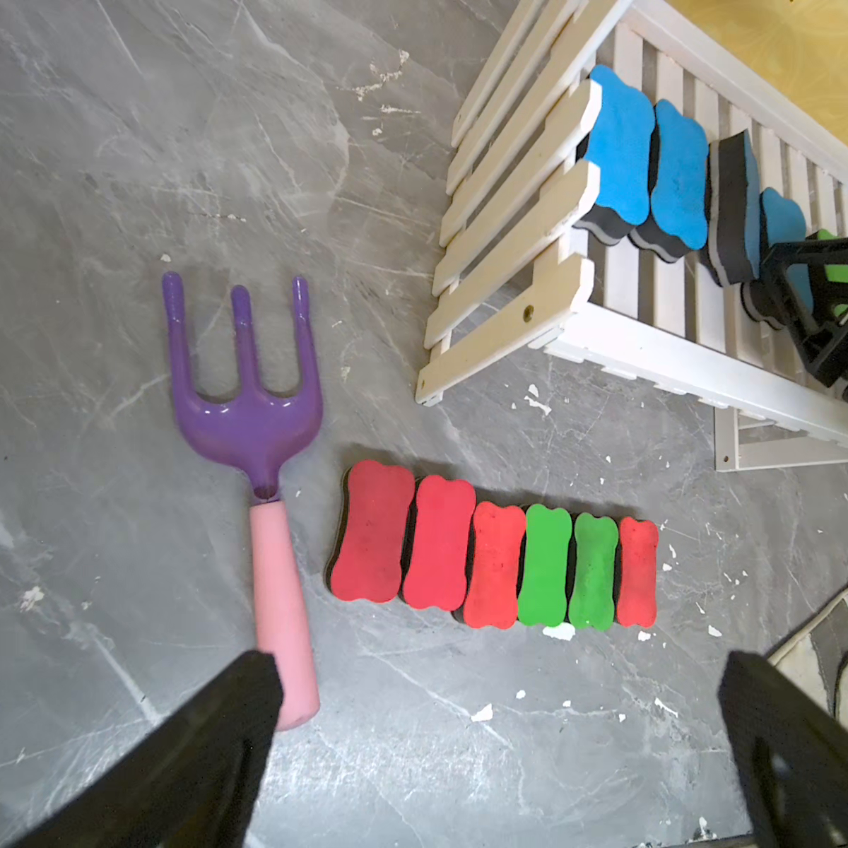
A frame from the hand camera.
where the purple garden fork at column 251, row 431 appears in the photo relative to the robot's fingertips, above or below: above
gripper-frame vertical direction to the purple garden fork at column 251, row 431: down
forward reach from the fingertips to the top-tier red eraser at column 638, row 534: 21 centimetres
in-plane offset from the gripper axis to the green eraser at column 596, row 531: right 7 centimetres and down 13 centimetres
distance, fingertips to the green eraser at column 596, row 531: 25 centimetres
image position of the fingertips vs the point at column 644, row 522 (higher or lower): lower
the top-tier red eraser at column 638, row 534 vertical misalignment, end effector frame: down 15 centimetres
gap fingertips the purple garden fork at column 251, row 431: 21 centimetres
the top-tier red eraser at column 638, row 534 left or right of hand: right
